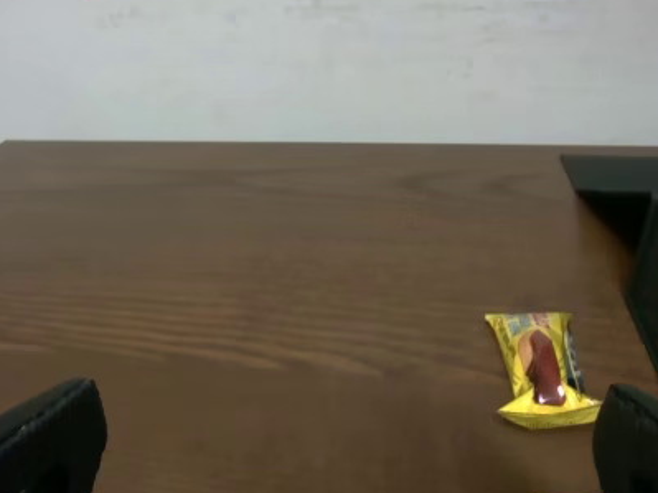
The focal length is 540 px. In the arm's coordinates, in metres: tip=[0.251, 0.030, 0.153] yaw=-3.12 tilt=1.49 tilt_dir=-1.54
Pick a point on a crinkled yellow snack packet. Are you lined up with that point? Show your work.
Crinkled yellow snack packet: at (551, 403)
Spot straight below the gripper: below the picture
Offset right in the picture ≈ 0.099 m
Offset up in the picture ≈ 0.121 m
Picture right, in the arm's axes = (cos(yaw), sin(yaw)) = (cos(-3.12), sin(-3.12)) = (-1.000, -0.022)
Picture up, in the arm's axes = (-sin(yaw), cos(yaw)) = (0.022, -1.000)
Move = offset right · picture right + offset up · picture up = 0.099 · (-1.000, -0.022) + 0.121 · (0.022, -1.000) = (-0.096, -0.123) m
New position = tip + move = (0.251, 0.030) + (-0.096, -0.123) = (0.155, -0.093) m
Distance to move = √((-0.096)² + (-0.123)²) = 0.156 m
Lined up (within 0.02 m)? 0.156 ≥ 0.02, so no
